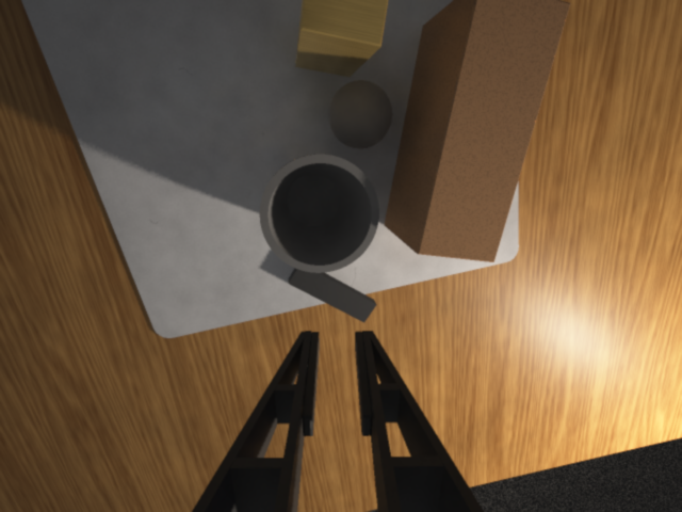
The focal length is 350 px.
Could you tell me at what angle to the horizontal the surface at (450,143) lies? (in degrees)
1 degree
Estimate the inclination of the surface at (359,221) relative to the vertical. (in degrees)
8 degrees
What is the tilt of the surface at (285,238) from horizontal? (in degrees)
82 degrees
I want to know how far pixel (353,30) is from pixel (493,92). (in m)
0.083 metres
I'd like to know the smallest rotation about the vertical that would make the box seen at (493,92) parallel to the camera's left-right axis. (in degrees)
81 degrees
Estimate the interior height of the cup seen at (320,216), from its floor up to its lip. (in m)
0.059 metres
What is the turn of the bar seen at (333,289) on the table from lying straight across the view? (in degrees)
33 degrees
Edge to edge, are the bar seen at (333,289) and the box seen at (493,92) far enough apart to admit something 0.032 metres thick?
yes
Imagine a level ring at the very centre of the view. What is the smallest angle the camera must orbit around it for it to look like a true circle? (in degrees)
20 degrees
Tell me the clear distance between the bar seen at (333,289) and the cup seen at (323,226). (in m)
0.021 metres
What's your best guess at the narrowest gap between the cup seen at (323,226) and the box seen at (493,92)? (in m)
0.023 metres
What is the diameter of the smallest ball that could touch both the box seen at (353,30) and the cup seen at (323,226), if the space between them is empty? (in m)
0.053 metres
